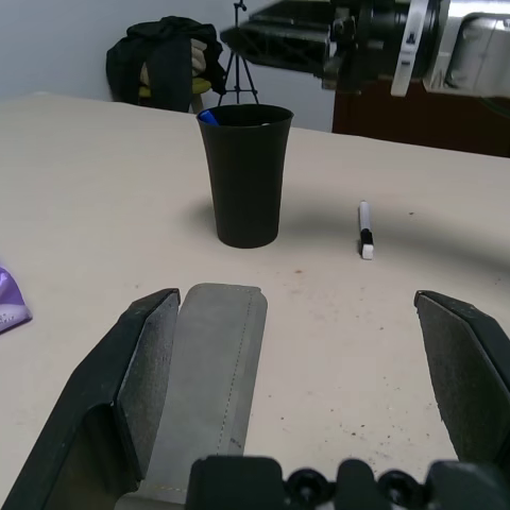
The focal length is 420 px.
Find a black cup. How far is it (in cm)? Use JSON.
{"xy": [247, 146], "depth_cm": 32.8}
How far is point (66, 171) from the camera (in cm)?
56.6
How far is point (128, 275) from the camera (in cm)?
35.3
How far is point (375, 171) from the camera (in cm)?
54.8
